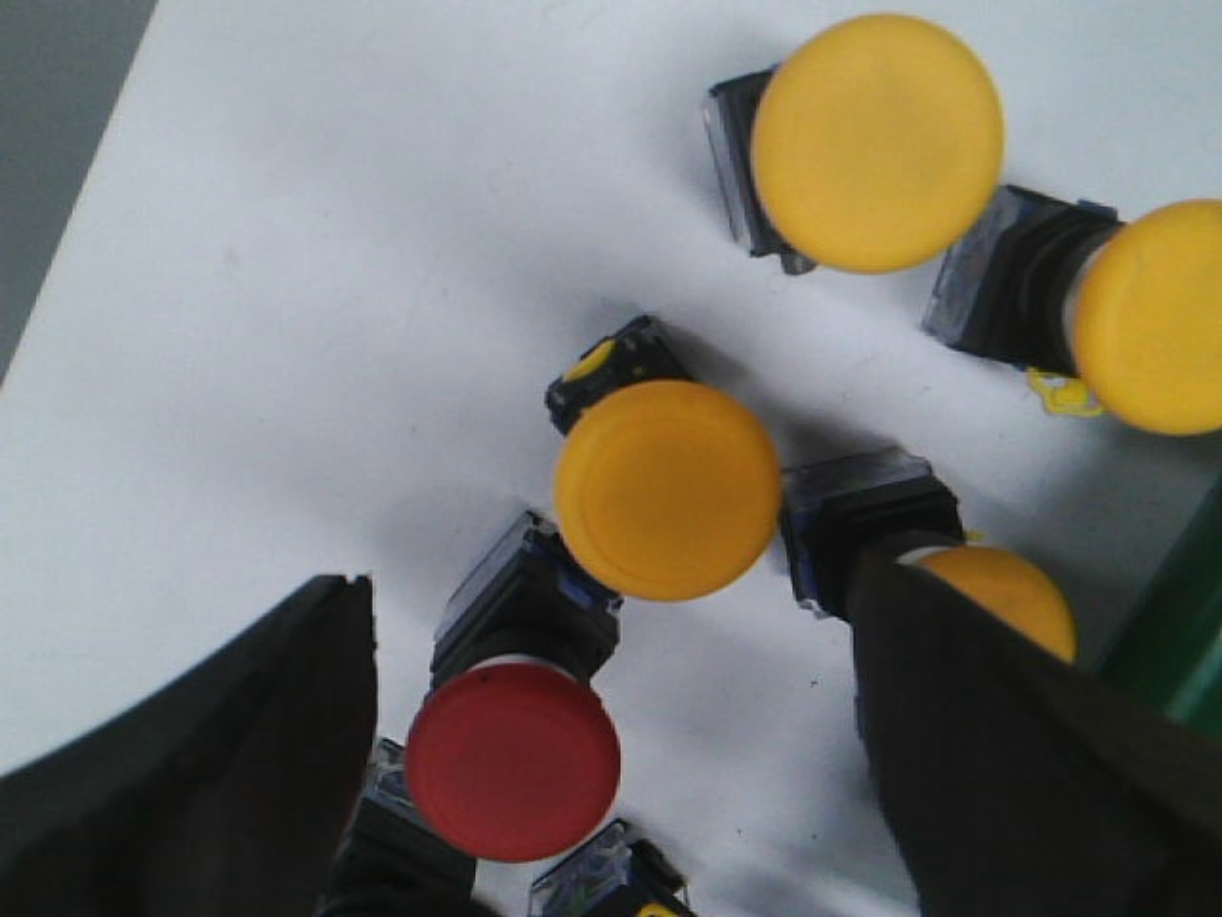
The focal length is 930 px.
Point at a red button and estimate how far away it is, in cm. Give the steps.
Location: (510, 755)
Opposite edges: (405, 762), (619, 762)
Apparent size = 619 − 405 = 214 px
Physical size ≈ 3.8 cm
Distance = focal length × physical size ÷ apparent size = 930 × 3.8 ÷ 214 = 16.5 cm
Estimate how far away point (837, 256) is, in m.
0.149
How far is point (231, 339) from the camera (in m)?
0.222
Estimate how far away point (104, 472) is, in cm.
22.8
